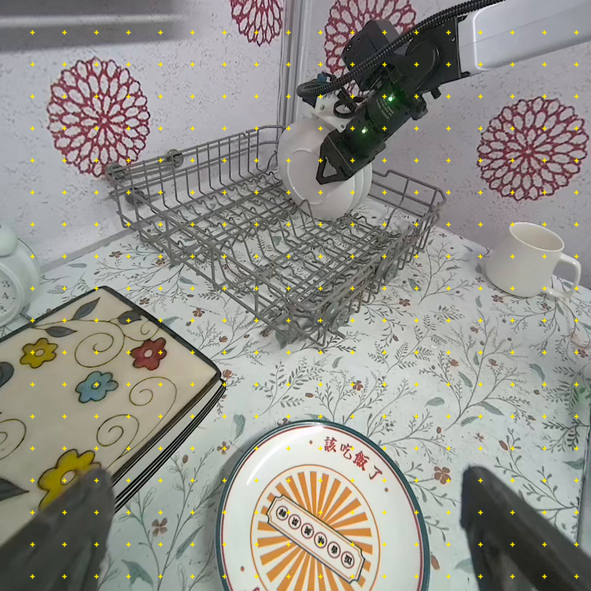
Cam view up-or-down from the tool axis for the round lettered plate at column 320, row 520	Down
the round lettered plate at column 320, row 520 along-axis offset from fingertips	140 millimetres
